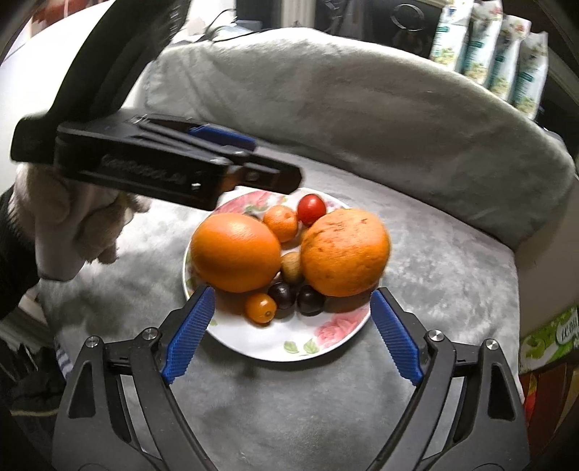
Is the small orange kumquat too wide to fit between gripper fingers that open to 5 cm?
no
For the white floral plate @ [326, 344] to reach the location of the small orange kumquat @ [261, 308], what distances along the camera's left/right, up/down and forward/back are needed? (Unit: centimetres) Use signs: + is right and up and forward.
[-5, +2, +2]
